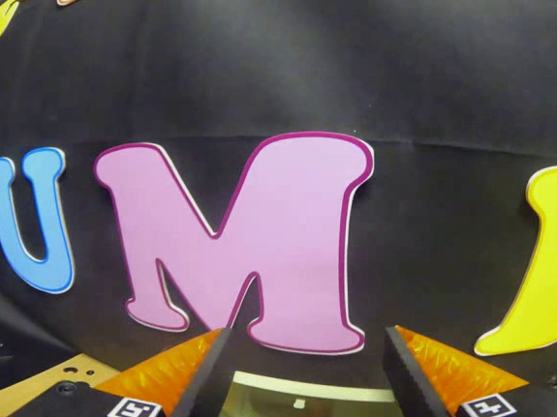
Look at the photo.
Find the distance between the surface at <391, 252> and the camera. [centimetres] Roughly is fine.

30 centimetres

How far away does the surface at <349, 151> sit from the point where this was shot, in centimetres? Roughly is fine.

29 centimetres

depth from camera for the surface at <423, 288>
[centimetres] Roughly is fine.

30 centimetres

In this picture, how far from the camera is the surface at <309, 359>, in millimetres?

370 millimetres

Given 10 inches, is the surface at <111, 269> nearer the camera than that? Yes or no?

No

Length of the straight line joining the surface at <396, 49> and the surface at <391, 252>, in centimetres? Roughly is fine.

24 centimetres

